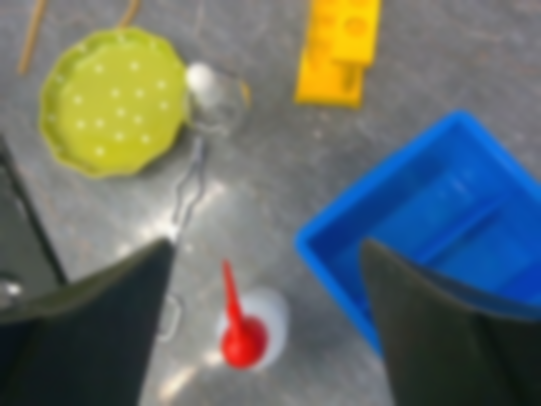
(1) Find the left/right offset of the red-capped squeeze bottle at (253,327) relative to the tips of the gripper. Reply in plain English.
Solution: The left-right offset of the red-capped squeeze bottle at (253,327) with respect to the end effector is 0.4 in left.
